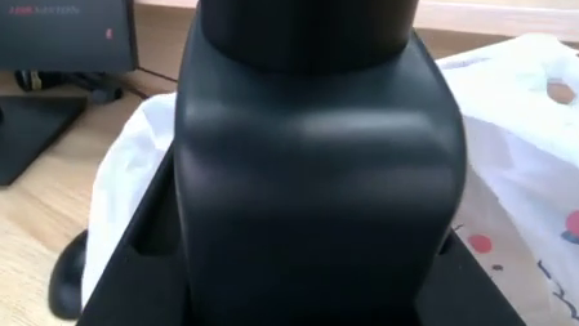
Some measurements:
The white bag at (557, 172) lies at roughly 9.0 inches from the camera.
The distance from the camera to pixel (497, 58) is 9.4 inches.
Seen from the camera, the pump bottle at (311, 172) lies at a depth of 2.2 inches.
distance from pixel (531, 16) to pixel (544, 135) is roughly 4.3 inches
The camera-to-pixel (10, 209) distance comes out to 15.6 inches.
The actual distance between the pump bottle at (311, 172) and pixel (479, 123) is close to 7.9 inches.
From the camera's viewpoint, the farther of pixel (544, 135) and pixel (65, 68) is pixel (65, 68).
